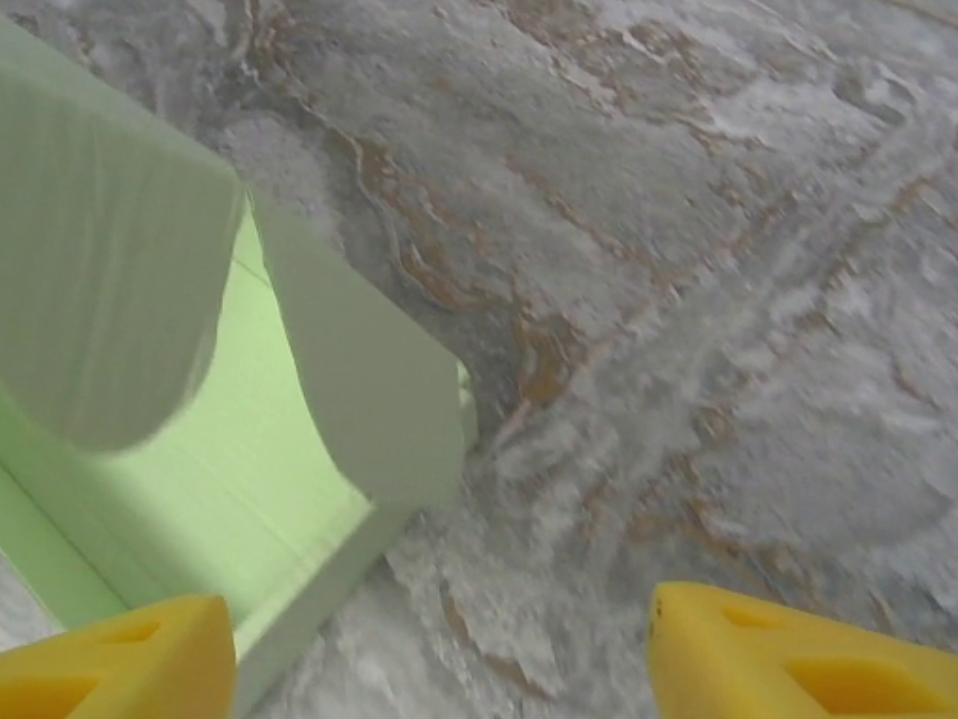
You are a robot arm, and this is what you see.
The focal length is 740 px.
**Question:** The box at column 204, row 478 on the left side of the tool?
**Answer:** Yep.

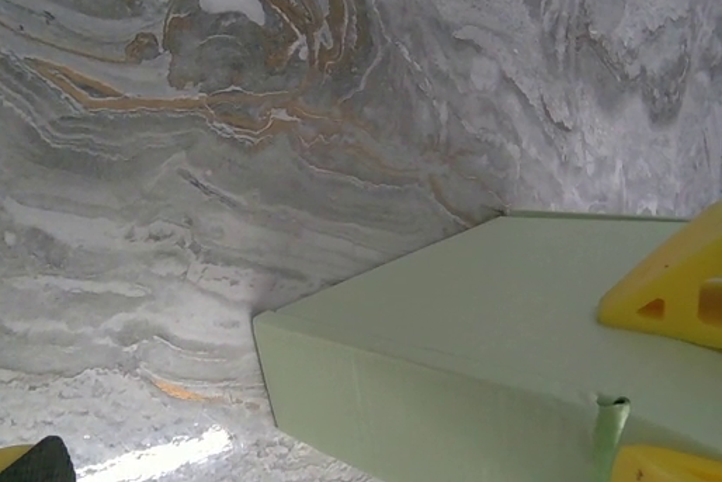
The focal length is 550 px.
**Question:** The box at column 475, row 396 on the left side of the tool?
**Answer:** Nope.

